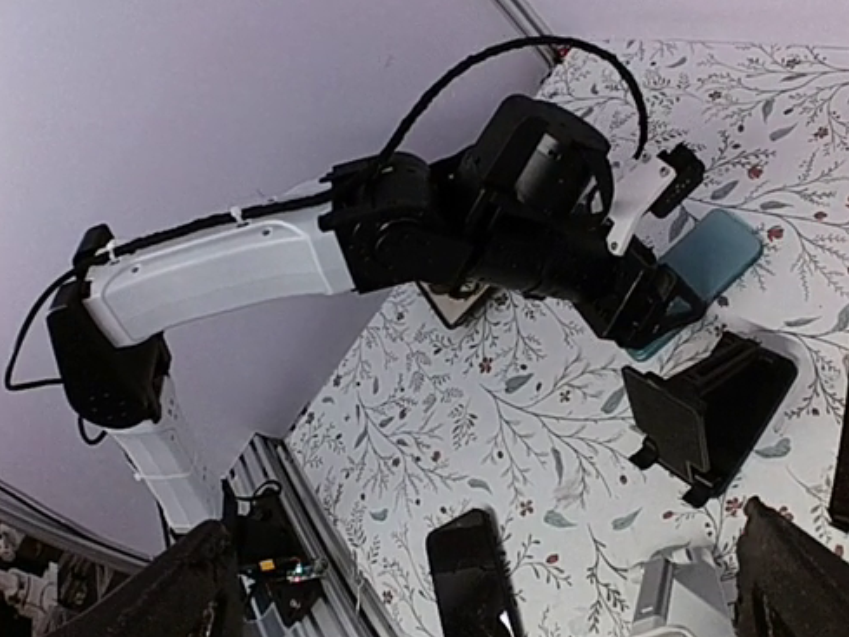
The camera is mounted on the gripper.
<question>Relative to the teal phone, does the gripper go toward or away from it when sliding slightly left in the camera's view?</question>
<answer>Away from</answer>
<question>Would an arrow drawn from the gripper pointing away from the teal phone aim to the right or left?</question>
<answer>Left</answer>
